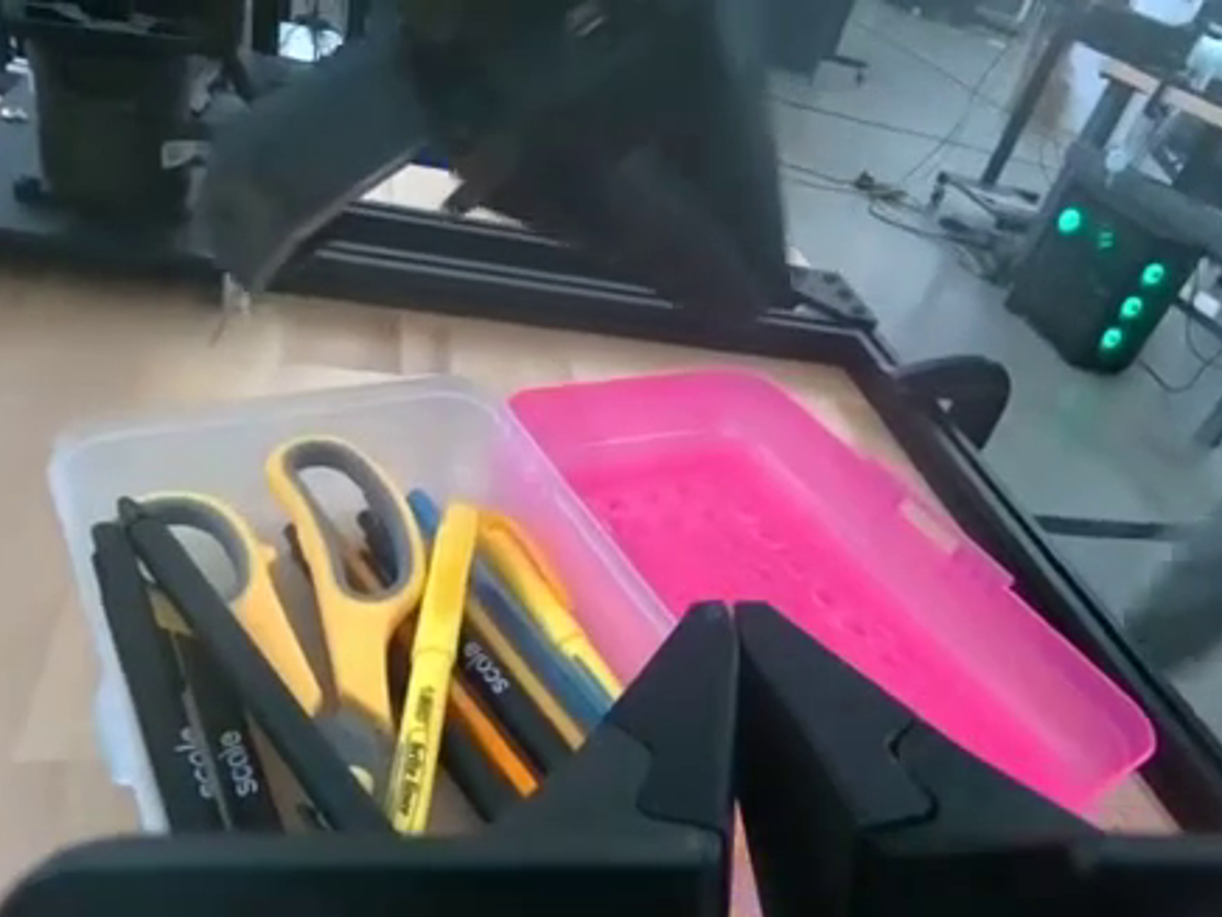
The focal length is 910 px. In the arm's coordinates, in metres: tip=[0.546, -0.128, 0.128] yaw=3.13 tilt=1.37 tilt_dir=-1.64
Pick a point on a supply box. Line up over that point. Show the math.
Supply box: at (264, 607)
Spot straight below the gripper: below the image
Offset right in the image ≈ -0.087 m
Offset up in the image ≈ 0.100 m
Image right, in the arm's axes = (cos(yaw), sin(yaw)) = (cos(3.13), sin(3.13)) = (-1.000, 0.012)
Image up, in the arm's axes = (-sin(yaw), cos(yaw)) = (-0.012, -1.000)
Move = offset right × image right + offset up × image up = -0.087 × (-1.000, 0.012) + 0.100 × (-0.012, -1.000) = (0.086, -0.101) m
Goal = tip + move = (0.546, -0.128) + (0.086, -0.101) = (0.632, -0.229) m
Distance to move = √(0.086² + (-0.101)²) = 0.133 m
Lined up before the move (within 0.02 m)? 0.133 ≥ 0.02, so no
